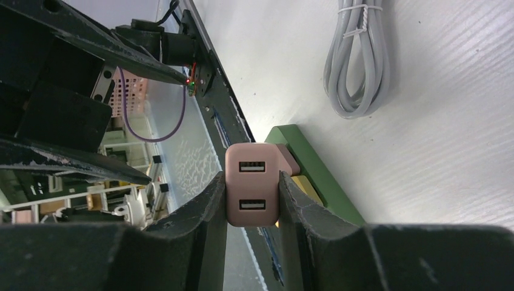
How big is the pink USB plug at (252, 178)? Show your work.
Actual size ≈ 3.9 cm
Edge pixels: (252, 143), (252, 226)
Size in the image = 226 − 143 = 83 px
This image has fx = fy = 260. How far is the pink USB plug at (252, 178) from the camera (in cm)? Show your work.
Distance = focal length × actual size / size in the image = 260 × 3.9 / 83 = 12.2 cm
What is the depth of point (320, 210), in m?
0.09
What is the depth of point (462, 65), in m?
0.18
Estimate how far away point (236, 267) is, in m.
0.49
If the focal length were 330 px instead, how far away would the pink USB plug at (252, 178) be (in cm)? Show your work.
Distance = focal length × actual size / size in the image = 330 × 3.9 / 83 = 15.5 cm
